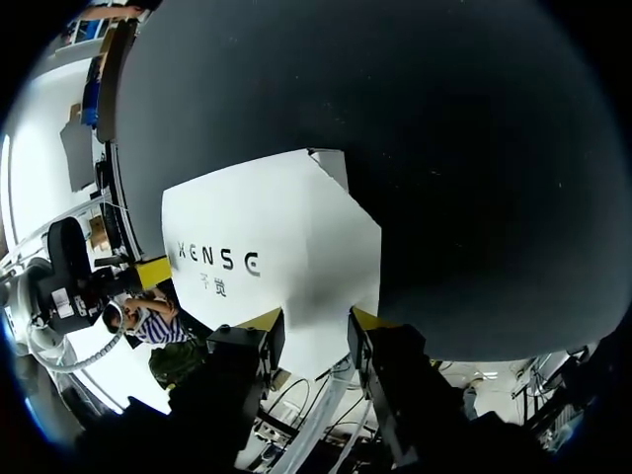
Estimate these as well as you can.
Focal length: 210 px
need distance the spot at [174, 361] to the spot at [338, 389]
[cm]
About 134.2cm.
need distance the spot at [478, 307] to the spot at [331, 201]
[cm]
About 13.3cm.
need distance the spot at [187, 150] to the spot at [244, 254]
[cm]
About 17.3cm.
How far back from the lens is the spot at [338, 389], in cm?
About 77.7cm.
